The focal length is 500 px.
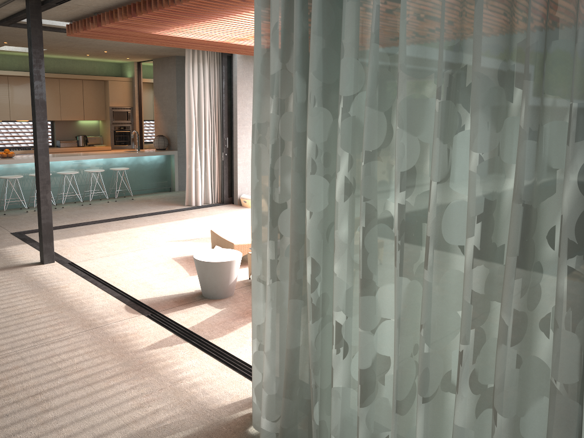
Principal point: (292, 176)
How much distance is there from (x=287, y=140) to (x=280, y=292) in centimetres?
79

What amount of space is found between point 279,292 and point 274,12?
1.40 metres

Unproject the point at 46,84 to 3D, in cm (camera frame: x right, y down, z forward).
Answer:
(-547, -206, 1123)

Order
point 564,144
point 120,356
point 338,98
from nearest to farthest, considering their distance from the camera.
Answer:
point 564,144 < point 338,98 < point 120,356

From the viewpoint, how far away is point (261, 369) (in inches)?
107

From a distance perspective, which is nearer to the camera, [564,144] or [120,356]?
[564,144]

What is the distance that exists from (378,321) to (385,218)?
0.46 metres

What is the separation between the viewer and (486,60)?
5.53ft

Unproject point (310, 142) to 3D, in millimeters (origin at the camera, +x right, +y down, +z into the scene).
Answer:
(83, -155, 2263)

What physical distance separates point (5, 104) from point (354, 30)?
35.2 ft

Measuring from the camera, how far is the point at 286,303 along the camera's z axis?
8.58 ft

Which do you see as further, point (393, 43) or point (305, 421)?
point (305, 421)

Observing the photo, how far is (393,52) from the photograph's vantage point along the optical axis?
2.04 m

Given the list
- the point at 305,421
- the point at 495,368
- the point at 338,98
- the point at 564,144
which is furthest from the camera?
the point at 305,421

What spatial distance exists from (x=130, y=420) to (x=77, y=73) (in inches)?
425

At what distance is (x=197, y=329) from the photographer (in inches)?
163

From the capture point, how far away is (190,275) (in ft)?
18.1

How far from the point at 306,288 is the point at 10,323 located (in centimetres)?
303

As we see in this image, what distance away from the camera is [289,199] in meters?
2.60

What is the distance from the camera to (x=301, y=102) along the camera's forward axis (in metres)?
2.33

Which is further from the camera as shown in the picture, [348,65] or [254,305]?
[254,305]

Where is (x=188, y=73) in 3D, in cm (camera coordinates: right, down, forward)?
(-188, -188, 917)

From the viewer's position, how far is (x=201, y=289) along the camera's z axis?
16.7ft
